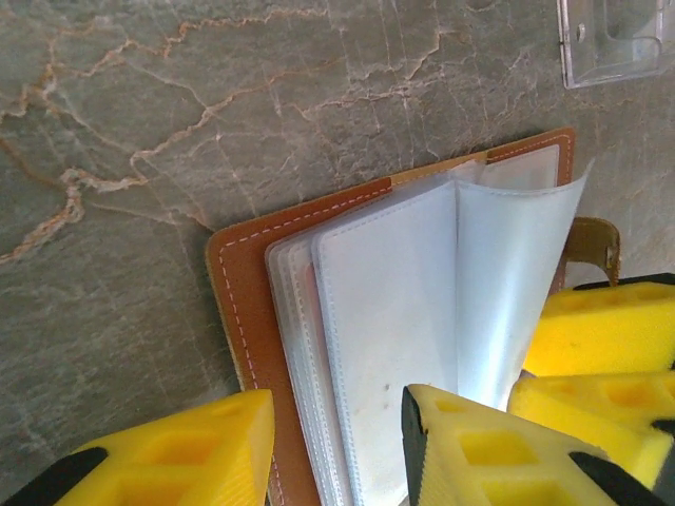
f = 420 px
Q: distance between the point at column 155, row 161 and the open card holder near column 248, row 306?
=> That's roughly 3.6 cm.
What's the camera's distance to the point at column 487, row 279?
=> Estimated at 12.4 cm.
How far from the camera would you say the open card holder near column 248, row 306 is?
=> Around 9.2 cm.
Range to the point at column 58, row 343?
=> Somewhere near 7.9 cm.
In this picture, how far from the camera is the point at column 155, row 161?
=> The camera is 8.3 cm from the point at column 155, row 161.
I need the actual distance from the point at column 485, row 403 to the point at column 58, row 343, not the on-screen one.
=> Somewhere around 12.6 cm.
